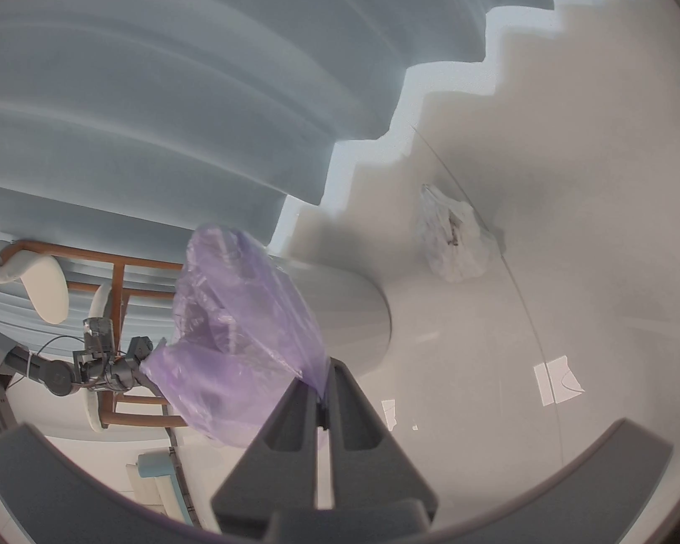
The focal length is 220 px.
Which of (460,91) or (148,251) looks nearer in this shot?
(460,91)

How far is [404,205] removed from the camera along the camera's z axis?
32.6cm

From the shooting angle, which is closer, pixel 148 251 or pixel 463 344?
pixel 463 344

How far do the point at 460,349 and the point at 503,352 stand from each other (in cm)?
5.4

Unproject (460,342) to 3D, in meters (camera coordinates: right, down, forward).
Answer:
(0.151, 0.089, 0.248)

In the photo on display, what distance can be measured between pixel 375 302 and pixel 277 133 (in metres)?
0.32

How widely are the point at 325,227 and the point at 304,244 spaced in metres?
0.07

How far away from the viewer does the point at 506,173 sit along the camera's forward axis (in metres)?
0.22

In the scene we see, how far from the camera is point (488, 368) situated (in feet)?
0.72

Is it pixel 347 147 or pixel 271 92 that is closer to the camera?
pixel 271 92

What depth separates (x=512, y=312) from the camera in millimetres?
211

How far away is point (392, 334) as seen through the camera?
315 mm

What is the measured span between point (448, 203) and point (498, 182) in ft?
0.34

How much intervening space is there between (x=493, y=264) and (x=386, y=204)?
0.623 feet

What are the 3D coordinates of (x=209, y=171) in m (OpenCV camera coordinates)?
(-0.263, -0.200, 0.364)

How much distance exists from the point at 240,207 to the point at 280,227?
0.13m

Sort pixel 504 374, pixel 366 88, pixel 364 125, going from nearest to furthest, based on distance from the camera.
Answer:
pixel 504 374 → pixel 366 88 → pixel 364 125

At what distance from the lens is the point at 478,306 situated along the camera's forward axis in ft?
0.79

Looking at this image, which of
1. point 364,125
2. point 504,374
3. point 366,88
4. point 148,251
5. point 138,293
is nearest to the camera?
point 504,374

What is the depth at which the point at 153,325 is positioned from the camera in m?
0.82

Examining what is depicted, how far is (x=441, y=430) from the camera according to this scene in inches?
9.24

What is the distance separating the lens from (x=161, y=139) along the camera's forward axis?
20.0 cm

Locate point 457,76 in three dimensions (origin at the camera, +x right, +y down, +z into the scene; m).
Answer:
(0.211, -0.333, 0.262)
